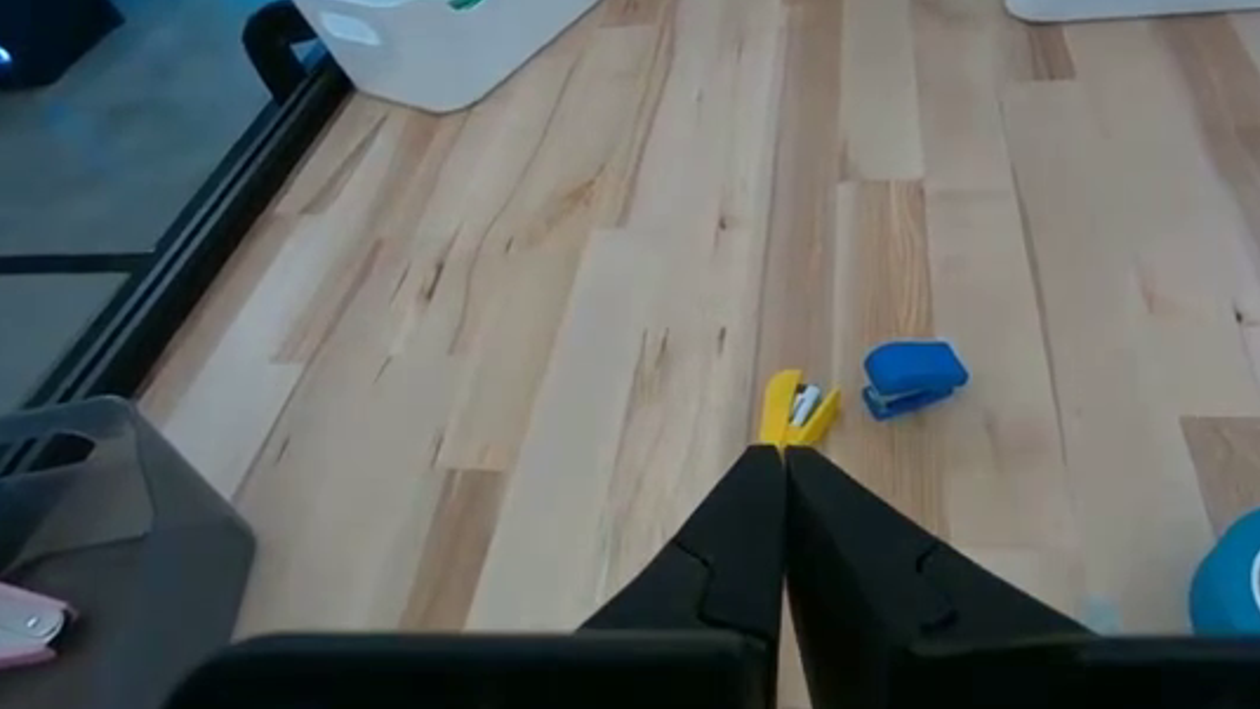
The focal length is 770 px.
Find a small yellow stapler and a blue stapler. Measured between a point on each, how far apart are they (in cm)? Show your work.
Small yellow stapler: pixel (799, 408), depth ≈ 30.3 cm
Blue stapler: pixel (914, 370), depth ≈ 29.6 cm
Gap in the image plane ≈ 4.7 cm
Depth gap = 30.3 - 29.6 = 0.7 cm
Total distance = √(gap in the image plane² + depth gap²) = √(4.7² + 0.7²) = 4.8 cm
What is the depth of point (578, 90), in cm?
50.7
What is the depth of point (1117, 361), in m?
0.309
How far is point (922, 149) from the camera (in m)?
0.412
